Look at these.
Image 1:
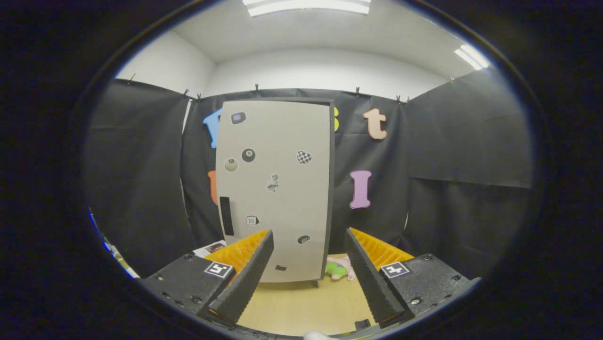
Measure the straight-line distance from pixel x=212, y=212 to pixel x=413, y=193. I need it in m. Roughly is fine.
1.50

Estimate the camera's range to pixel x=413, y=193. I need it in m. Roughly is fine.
0.97

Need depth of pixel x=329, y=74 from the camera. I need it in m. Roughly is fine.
1.05

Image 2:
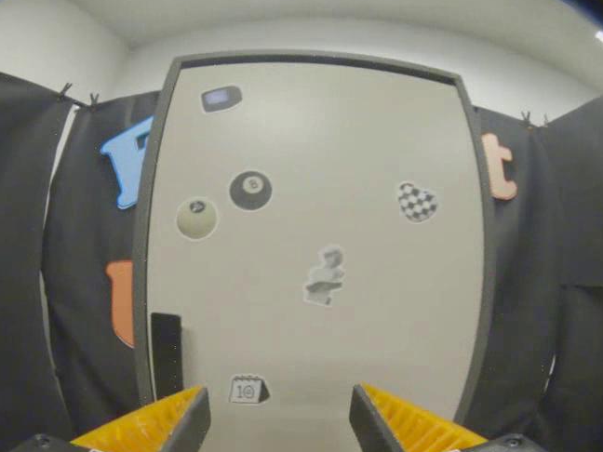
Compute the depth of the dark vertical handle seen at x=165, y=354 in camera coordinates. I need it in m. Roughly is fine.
0.24

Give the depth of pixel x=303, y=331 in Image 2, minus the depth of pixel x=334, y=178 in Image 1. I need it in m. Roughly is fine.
-0.79

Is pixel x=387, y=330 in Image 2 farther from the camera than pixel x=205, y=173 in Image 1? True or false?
False.

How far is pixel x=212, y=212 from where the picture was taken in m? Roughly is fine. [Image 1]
0.94

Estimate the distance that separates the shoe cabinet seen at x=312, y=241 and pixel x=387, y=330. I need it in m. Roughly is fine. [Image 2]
0.13

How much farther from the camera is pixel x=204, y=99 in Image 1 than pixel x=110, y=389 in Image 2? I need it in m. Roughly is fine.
0.17

